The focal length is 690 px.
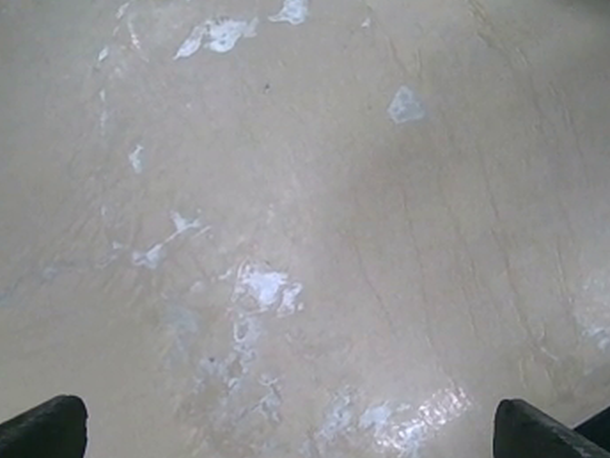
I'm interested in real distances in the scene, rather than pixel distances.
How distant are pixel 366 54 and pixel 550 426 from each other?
9.43 inches

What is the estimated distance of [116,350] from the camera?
1.195 feet

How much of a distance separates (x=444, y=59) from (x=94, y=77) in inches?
6.63

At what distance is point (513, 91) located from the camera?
1.056 ft

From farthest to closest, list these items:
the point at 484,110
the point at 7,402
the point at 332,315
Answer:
the point at 7,402
the point at 332,315
the point at 484,110

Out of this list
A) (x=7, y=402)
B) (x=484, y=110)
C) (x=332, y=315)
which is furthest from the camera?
(x=7, y=402)

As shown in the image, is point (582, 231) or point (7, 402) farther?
point (7, 402)

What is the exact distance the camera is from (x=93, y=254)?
0.360m

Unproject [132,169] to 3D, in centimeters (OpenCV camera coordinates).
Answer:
(-8.6, -2.9, 35.1)

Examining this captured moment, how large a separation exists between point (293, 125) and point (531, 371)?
16.9cm

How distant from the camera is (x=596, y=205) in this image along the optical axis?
1.058ft

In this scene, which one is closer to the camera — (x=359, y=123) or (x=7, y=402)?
(x=359, y=123)

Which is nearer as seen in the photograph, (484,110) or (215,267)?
(484,110)

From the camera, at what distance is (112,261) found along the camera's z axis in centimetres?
35.9

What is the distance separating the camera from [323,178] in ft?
1.111

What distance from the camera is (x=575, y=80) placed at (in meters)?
0.318

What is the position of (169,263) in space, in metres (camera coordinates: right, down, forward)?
(-0.069, 0.018, 0.355)

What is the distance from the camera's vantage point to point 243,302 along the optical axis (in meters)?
0.352

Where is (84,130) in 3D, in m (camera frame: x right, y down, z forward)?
(-0.109, -0.048, 0.352)

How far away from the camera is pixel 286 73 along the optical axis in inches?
13.20

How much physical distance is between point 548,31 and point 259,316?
19.2 centimetres

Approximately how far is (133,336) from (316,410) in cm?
10.4

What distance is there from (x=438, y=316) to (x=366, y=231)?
0.183ft
